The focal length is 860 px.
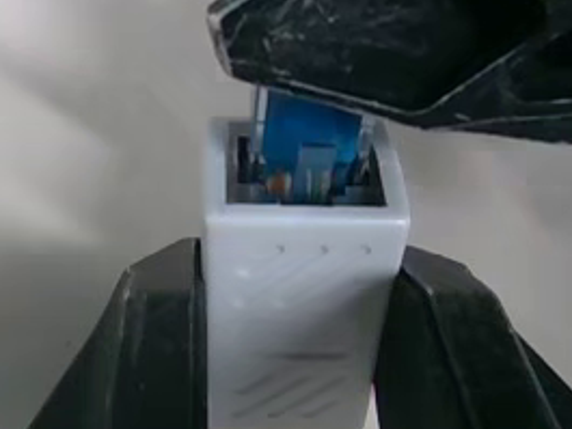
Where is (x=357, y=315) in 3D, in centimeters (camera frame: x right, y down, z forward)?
(0.7, 1.1, 9.0)

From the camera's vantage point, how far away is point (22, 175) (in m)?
0.11

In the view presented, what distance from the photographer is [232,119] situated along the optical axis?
3.65 inches

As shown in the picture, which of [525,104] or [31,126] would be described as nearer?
[525,104]

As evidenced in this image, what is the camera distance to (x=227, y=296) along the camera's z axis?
0.286 feet

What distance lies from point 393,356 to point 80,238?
42mm

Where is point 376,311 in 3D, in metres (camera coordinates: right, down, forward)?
(0.009, 0.010, 0.090)

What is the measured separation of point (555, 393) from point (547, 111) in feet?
0.08

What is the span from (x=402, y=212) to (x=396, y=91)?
0.54 inches

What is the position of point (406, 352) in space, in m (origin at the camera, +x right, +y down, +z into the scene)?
(0.012, 0.013, 0.084)

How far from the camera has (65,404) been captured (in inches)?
2.70

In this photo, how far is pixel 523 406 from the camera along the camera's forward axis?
0.229ft

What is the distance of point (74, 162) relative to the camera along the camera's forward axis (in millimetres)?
110

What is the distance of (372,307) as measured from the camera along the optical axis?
8.9cm

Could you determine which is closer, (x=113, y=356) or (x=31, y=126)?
(x=113, y=356)

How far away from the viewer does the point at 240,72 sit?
0.07 metres

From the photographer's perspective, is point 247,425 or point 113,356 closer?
point 113,356

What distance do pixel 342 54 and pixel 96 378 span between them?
0.113 feet

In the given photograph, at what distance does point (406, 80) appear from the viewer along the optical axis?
0.07 m
